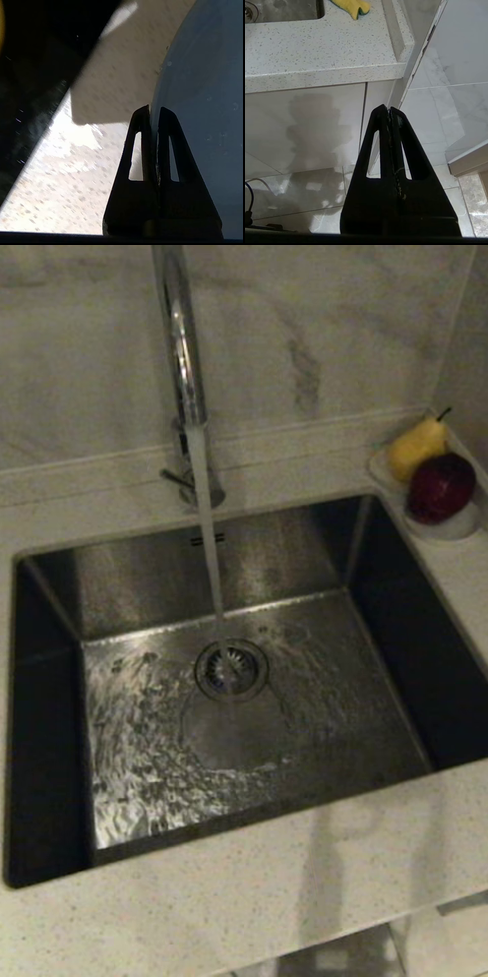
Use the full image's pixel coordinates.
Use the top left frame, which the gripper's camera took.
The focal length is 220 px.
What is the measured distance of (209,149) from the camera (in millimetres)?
172

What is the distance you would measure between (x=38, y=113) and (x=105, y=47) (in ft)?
0.22

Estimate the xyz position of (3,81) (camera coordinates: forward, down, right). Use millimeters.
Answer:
(153, -27, -80)

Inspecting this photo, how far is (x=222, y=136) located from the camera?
0.566ft

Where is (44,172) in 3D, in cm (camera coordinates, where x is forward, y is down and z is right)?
(17.1, 3.9, -5.9)

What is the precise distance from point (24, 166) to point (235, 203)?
182 mm

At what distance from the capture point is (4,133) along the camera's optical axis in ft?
0.54

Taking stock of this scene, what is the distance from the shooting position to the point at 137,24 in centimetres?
14.2

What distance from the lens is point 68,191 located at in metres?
0.17

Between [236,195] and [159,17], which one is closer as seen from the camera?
[159,17]

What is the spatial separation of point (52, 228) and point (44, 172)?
0.05 metres

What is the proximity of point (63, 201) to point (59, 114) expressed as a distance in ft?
0.23

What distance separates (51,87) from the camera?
0.15 m

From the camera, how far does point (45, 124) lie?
0.16 meters

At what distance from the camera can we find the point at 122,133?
0.528 feet
